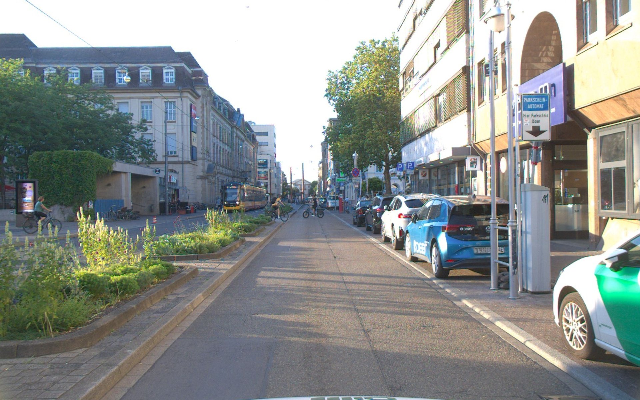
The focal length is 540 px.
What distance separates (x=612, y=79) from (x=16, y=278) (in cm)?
1243

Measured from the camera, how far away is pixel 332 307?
25.5ft

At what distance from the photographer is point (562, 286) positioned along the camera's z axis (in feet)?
18.3

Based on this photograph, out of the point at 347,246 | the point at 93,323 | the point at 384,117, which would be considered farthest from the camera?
the point at 384,117

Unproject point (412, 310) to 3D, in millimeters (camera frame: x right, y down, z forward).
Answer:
(1223, 1516, 7556)

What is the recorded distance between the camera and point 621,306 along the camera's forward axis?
180 inches

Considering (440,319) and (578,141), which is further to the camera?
(578,141)

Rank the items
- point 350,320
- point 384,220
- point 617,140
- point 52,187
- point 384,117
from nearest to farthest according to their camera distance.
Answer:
1. point 350,320
2. point 617,140
3. point 384,220
4. point 52,187
5. point 384,117

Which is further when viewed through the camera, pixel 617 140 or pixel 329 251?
pixel 329 251

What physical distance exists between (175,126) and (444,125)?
58.8m

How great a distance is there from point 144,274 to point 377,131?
45307 millimetres

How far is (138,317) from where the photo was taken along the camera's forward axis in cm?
646

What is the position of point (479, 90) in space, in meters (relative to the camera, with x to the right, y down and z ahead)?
(6.34, -4.17, 22.17)

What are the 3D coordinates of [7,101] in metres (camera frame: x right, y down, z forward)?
(-25.13, -7.17, 42.58)

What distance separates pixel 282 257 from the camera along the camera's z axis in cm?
1423

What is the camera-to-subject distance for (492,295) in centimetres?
853

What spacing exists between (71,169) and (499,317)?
127ft

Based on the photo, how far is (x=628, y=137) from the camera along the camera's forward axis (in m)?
12.7

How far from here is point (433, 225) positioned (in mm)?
10962

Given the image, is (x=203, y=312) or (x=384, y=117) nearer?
(x=203, y=312)

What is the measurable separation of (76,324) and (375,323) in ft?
11.2

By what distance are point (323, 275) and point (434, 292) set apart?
2.67 metres

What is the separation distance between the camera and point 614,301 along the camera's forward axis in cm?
467
